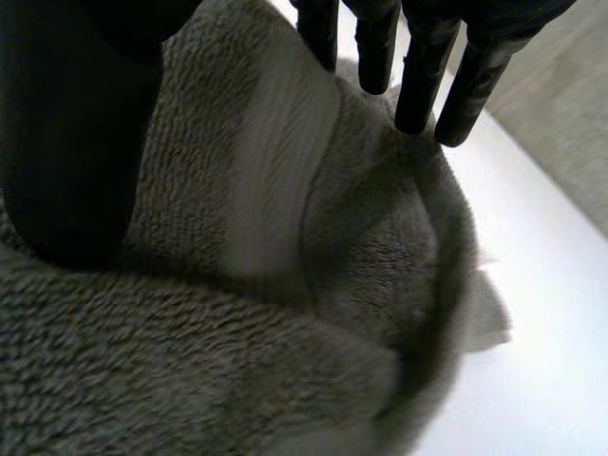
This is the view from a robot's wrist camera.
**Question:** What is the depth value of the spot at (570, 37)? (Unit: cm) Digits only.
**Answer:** 50.3

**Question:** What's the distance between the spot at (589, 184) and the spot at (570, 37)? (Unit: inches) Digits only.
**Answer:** 7.9

